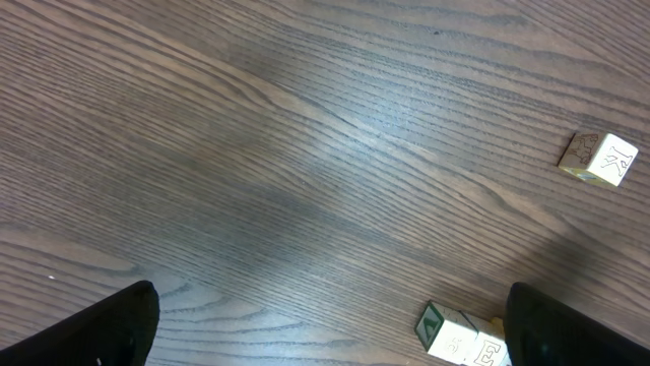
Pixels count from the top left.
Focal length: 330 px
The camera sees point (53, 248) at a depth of 24 cm.
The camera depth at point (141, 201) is 24 cm.
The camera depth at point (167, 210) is 24 cm.
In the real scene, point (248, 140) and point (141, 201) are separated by 9 cm, point to point.
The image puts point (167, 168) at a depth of 23 cm.
